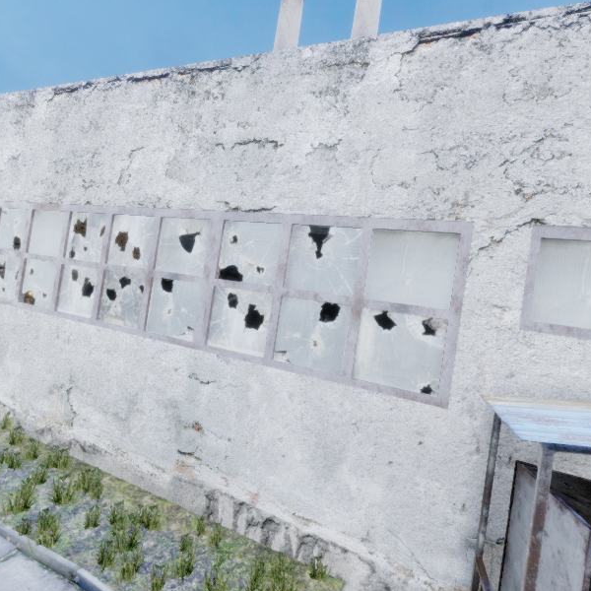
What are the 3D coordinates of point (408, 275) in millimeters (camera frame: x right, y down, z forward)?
(7689, -1381, 21698)

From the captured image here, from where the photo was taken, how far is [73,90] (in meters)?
7.08

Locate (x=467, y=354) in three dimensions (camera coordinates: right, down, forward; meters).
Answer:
(2.23, 0.76, 4.14)

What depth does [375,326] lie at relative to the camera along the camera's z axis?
22.2 metres

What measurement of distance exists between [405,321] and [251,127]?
18698 millimetres

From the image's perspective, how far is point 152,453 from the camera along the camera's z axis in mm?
5713

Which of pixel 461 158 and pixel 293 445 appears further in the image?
pixel 293 445

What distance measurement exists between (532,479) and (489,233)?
2910 millimetres

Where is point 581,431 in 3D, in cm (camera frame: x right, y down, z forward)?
(241, 115, 271)

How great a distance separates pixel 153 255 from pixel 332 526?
546 centimetres

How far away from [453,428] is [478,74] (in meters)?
4.75

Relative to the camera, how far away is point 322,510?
4636mm

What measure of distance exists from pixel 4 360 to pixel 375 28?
31.8 m

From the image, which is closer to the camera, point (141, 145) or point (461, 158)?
point (461, 158)

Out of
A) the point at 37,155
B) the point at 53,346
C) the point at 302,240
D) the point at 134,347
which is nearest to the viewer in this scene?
the point at 134,347

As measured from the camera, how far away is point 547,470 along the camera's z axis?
2542mm

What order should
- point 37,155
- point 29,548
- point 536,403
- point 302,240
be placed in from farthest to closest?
point 302,240 > point 37,155 > point 29,548 > point 536,403

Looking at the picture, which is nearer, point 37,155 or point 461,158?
point 461,158

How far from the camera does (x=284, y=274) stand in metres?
5.11

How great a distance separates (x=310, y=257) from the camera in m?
22.7

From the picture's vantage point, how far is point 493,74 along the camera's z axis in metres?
4.25

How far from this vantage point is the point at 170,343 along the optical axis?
5.77m

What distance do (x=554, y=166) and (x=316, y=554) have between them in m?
6.14
